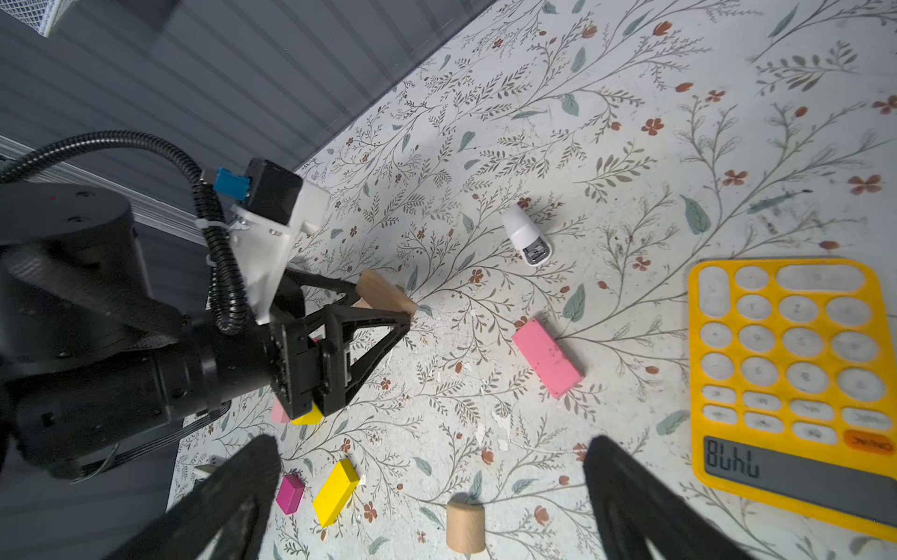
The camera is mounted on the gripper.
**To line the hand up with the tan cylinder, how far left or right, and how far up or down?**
2.9 centimetres to the right and 21.2 centimetres down in the gripper's own frame.

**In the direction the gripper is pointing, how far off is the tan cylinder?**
The tan cylinder is 8.4 centimetres ahead.

